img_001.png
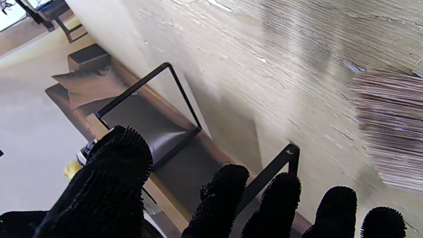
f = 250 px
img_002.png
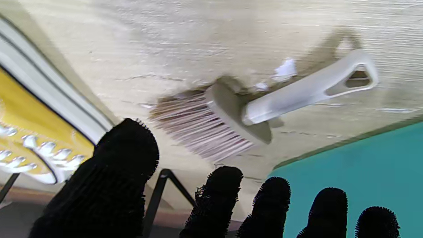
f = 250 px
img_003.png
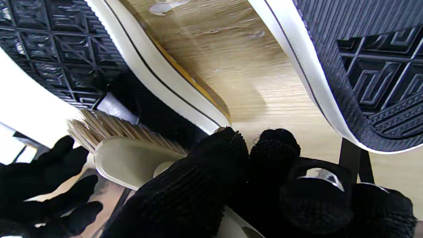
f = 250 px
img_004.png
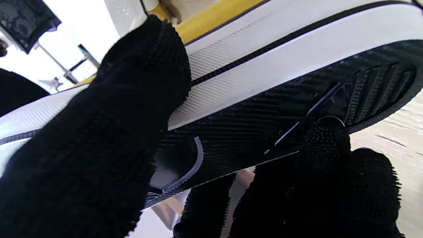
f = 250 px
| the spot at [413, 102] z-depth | 153 mm |
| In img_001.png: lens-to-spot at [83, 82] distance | 761 mm |
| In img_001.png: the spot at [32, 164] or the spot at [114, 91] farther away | The spot at [114, 91] |
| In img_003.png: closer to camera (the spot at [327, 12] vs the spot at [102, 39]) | The spot at [327, 12] |
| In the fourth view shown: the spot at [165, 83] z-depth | 74 mm |
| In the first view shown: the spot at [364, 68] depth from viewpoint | 151 mm |
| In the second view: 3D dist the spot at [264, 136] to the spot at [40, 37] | 195 mm |
